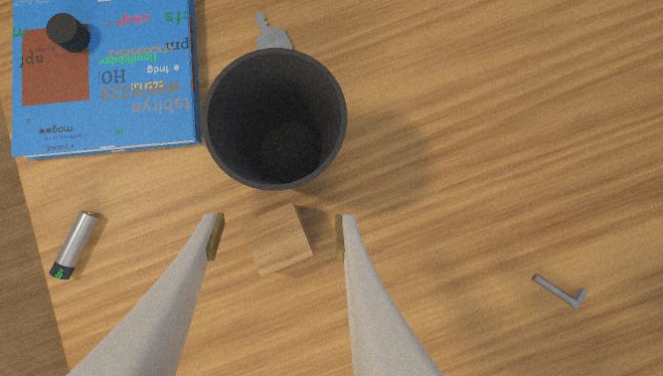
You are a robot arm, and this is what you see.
| Distance (the cube at column 277, row 239, the cup at column 274, row 118) (centimeters) | 8.9 |
| depth at the battery at column 74, row 245 (centimeters) | 29.7 |
| est. distance the surface at column 633, row 229 to the cap at column 68, row 33 (centimeters) | 43.8 |
